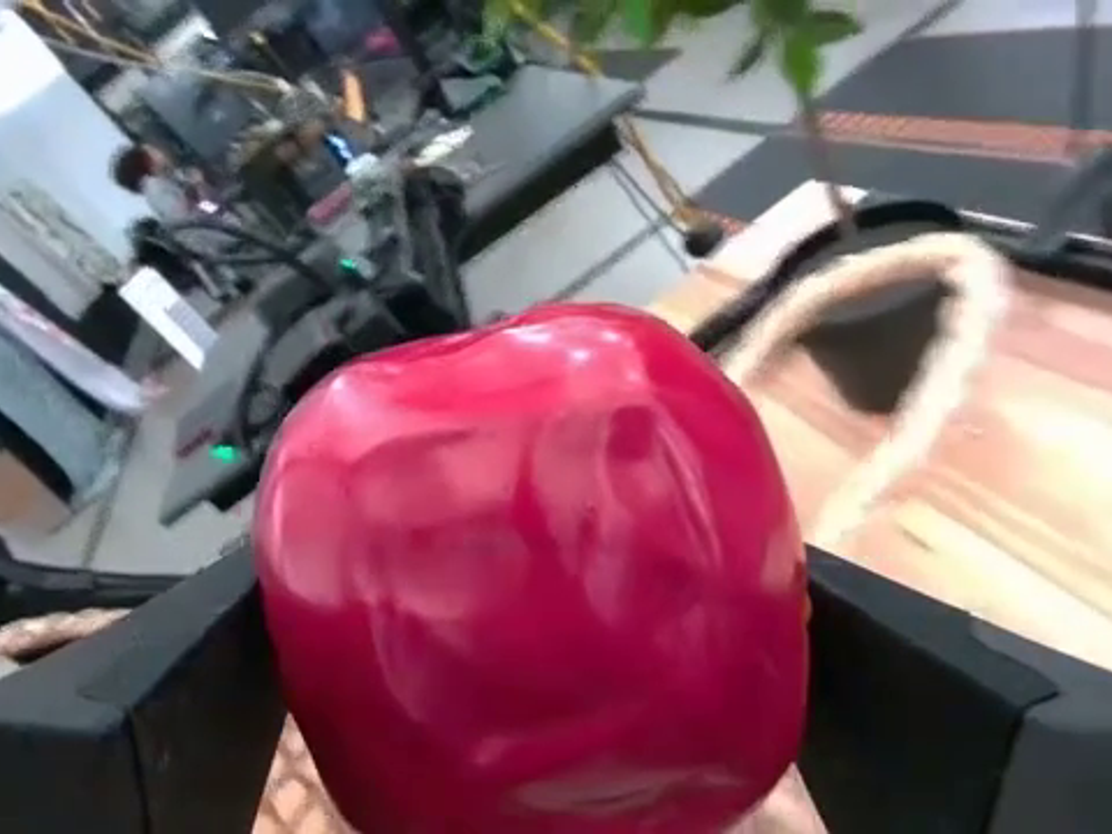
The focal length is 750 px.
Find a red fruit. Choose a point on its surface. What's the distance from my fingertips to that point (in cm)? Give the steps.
Where the fingertips would meet: pixel (531, 553), depth ≈ 10.9 cm
Red fruit: pixel (527, 529), depth ≈ 7.3 cm
Forward = object depth - fingertip depth = 7.3 - 10.9 = -3.6 cm
Right of the fingertips ≈ -0.4 cm
Down from the fingertips ≈ -0.8 cm
Total distance = sqrt(forward^2 + right^2 + down^2) = sqrt((-3.6)^2 + (-0.4)^2 + (-0.8)^2) = 3.7 cm
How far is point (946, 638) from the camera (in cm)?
6.9
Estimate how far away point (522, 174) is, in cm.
84.2
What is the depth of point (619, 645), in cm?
7.2
